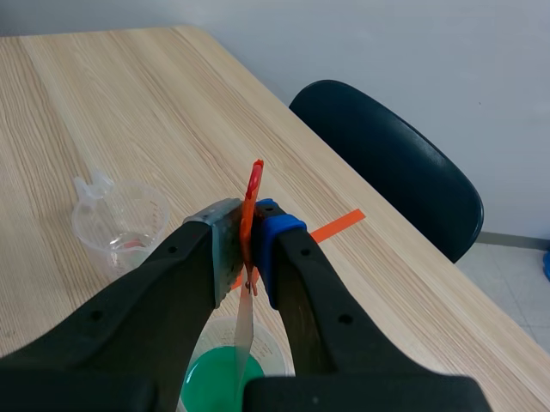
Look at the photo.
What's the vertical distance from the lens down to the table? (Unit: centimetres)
38.6 cm.
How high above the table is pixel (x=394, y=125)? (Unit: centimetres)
6.6 cm.
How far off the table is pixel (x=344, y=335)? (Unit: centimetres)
32.9 cm.
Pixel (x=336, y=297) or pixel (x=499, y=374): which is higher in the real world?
Pixel (x=336, y=297).
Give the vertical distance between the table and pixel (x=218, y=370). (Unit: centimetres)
2.9 cm.
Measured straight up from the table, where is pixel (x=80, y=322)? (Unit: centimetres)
31.9 cm.
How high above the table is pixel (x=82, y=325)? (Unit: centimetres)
31.9 cm.
